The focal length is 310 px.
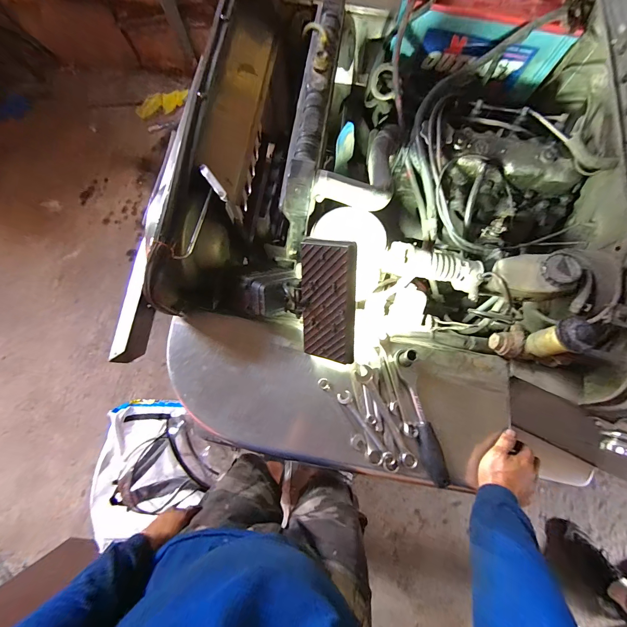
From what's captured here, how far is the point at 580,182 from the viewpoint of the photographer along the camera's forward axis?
76.2 cm

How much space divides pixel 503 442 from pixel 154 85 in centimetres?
230.2

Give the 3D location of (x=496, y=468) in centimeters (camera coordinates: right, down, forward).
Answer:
(31.3, 26.4, 52.4)

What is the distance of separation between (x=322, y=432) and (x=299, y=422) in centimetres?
4.7

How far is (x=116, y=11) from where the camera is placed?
1522 millimetres

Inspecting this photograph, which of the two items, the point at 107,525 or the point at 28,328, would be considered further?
the point at 28,328

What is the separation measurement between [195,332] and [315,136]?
1.503 ft

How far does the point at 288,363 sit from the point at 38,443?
1414mm

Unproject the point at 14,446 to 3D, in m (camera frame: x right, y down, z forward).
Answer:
(-1.280, 0.572, 1.314)

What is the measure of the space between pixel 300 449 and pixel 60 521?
1.297m

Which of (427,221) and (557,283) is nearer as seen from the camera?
(557,283)

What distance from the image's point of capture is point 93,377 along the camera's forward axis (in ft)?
4.455

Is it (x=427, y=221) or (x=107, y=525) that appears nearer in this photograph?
(x=427, y=221)

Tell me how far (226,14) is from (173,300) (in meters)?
0.605

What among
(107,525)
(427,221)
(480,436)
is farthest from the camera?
(107,525)

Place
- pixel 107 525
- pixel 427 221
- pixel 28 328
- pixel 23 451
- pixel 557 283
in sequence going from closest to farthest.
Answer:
pixel 557 283 < pixel 427 221 < pixel 107 525 < pixel 23 451 < pixel 28 328

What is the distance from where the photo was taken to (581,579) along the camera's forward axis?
118.4cm

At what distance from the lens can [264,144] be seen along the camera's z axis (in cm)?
106.5

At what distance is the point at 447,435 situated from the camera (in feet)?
1.873

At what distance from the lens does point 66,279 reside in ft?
4.910

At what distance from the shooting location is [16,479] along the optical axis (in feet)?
4.227

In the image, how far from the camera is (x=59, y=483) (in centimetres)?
130.5

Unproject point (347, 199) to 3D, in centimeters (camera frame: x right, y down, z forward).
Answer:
(6.6, -22.2, 59.7)
